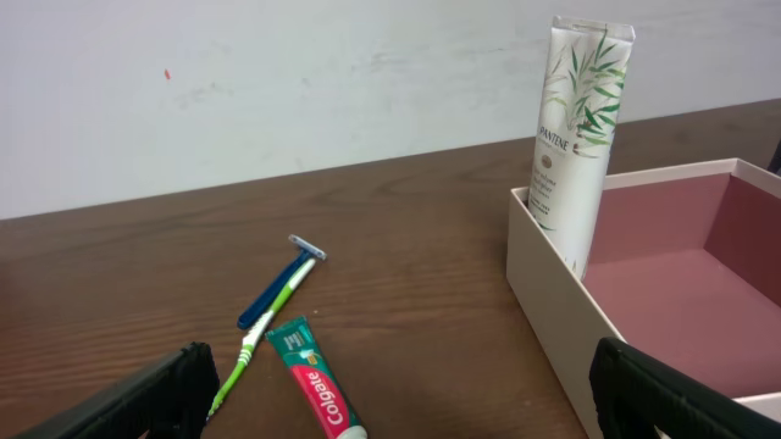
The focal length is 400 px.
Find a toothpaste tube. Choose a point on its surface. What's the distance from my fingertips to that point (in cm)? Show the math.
Where the fingertips would meet: pixel (389, 360), depth ≈ 9.5 cm
Toothpaste tube: pixel (291, 339), depth ≈ 31.4 cm
Forward = object depth - fingertip depth = 31.4 - 9.5 = 21.9 cm
Right of the fingertips ≈ -8.0 cm
Down from the fingertips ≈ 6.1 cm
Total distance = sqrt(forward^2 + right^2 + down^2) = sqrt(21.9^2 + (-8.0)^2 + 6.1^2) = 24.1 cm
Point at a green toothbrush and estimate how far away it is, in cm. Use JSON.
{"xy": [253, 335], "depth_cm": 32.2}
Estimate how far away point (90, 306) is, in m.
0.393
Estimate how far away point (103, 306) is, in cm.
39.1
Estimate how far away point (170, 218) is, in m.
0.535
